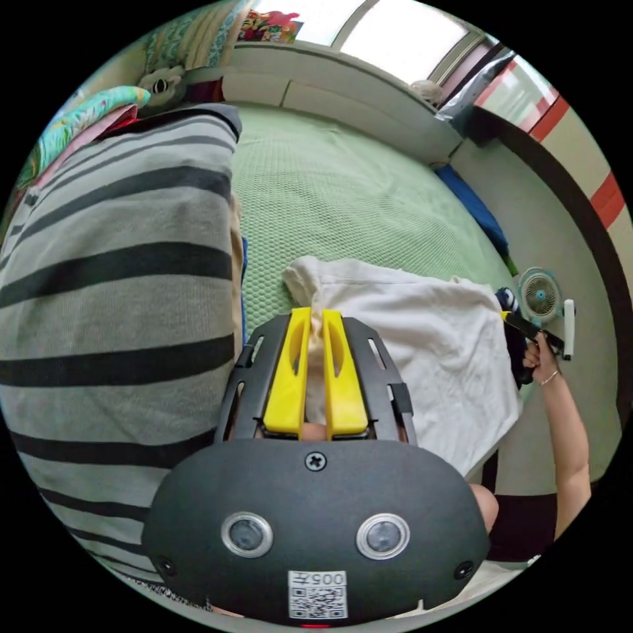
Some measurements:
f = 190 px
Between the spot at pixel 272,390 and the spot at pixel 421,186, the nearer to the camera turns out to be the spot at pixel 272,390.
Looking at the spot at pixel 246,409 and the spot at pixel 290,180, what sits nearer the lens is the spot at pixel 246,409.
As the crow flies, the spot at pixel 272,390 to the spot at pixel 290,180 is 31.6cm.
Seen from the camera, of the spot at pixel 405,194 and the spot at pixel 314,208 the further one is the spot at pixel 405,194.
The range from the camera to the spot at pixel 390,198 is 35.5cm.
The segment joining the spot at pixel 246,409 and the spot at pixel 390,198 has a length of 47.4cm.
